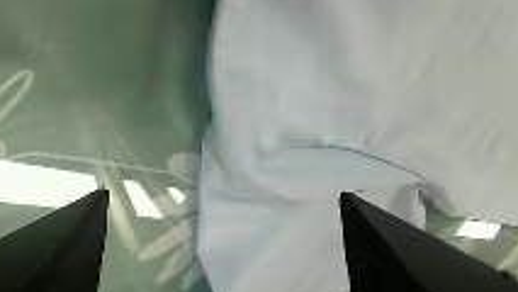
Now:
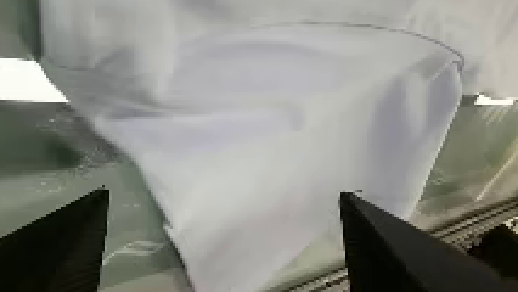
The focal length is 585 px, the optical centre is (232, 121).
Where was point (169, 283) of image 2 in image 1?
out of view
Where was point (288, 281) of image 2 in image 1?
out of view
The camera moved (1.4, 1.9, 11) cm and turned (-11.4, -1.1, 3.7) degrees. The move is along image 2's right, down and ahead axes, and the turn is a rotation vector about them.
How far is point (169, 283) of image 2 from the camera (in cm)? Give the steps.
Same point in image 1: out of view, so can't triangulate
Depth by eye ≈ 26.5 cm
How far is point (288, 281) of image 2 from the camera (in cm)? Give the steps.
Same point in image 1: out of view, so can't triangulate
Depth by eye ≈ 37.1 cm
